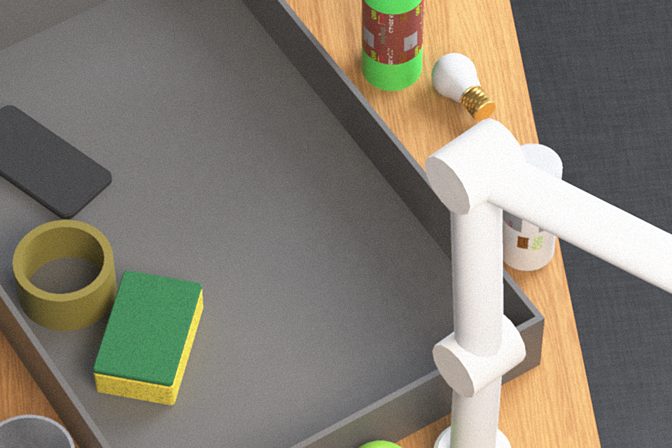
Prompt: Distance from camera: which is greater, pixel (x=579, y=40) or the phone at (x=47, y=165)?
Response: That's pixel (x=579, y=40).

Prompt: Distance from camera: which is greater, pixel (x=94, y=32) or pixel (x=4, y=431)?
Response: That's pixel (x=94, y=32).

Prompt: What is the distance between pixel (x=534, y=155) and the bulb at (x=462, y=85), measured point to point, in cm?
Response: 20 centimeters or so.

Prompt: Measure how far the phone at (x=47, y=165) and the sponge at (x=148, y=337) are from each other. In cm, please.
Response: That's roughly 25 centimeters.

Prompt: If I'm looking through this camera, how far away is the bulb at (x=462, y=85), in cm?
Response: 268 centimeters from the camera.

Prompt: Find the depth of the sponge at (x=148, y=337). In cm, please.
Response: Its depth is about 250 centimeters.

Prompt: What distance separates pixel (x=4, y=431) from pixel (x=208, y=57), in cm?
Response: That's roughly 51 centimeters.

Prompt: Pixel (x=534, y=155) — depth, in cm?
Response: The depth is 250 centimeters.

